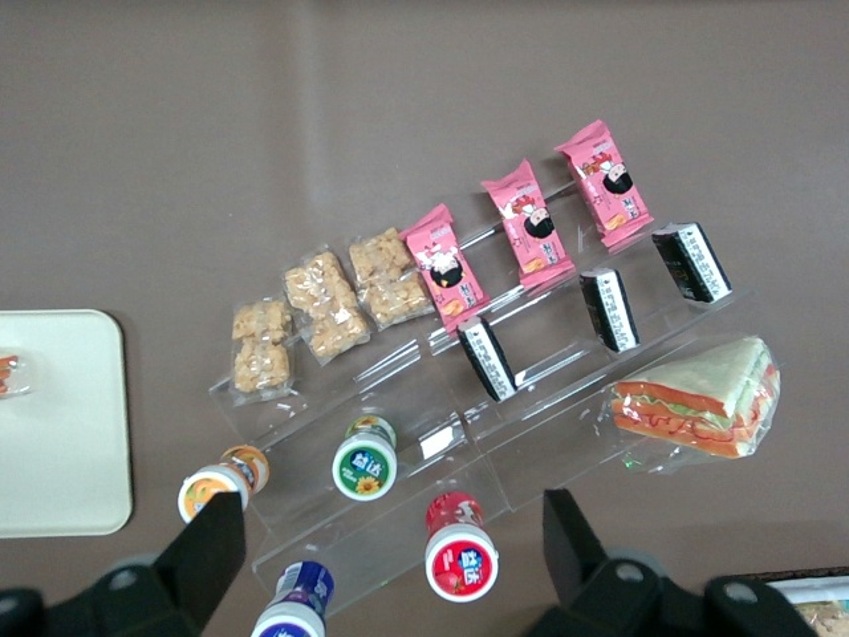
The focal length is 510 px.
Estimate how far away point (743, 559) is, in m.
0.627
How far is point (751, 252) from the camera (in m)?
0.598
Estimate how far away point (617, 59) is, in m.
0.580
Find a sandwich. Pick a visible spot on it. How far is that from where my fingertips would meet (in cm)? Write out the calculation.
Where the fingertips would meet: at (398, 495), depth: about 15.5 cm
Sandwich: at (709, 401), depth: about 36.3 cm
Ahead = object depth - fingertip depth = 36.3 - 15.5 = 20.8 cm
Right of the fingertips: about 20.9 cm
Down from the fingertips: about 0.6 cm
Distance = sqrt(ahead^2 + right^2 + down^2) = sqrt(20.8^2 + 20.9^2 + 0.6^2) = 29.5 cm
